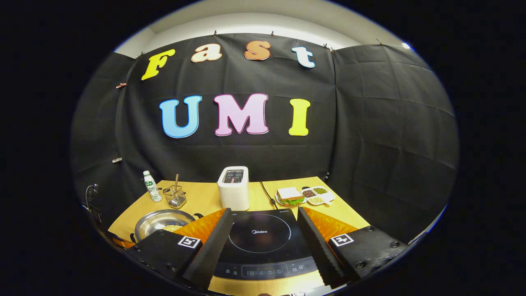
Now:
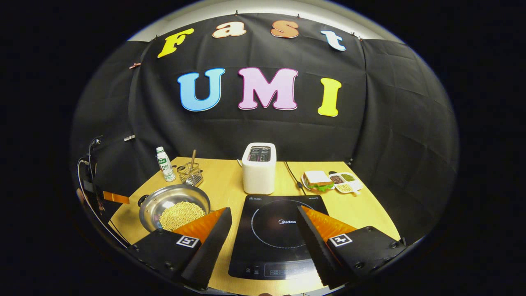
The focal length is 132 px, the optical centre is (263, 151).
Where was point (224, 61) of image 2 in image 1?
[201, 87]
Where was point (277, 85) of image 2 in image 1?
[249, 111]
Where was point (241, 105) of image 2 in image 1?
[217, 132]
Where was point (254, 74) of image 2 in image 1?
[228, 101]
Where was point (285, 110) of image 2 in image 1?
[258, 134]
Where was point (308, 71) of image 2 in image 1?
[278, 94]
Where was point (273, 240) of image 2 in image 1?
[248, 248]
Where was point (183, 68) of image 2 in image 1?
[165, 94]
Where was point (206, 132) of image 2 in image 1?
[187, 157]
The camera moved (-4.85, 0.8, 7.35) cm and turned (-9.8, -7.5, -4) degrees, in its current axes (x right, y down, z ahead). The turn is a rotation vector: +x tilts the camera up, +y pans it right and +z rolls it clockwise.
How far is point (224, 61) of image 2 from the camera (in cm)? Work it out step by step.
In image 1: (201, 87)
Lens distortion: too large to triangulate
Estimated depth ≈ 61.9 cm
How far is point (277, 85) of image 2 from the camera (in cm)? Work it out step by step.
In image 1: (249, 111)
Lens distortion: too large to triangulate
Estimated depth ≈ 71.9 cm
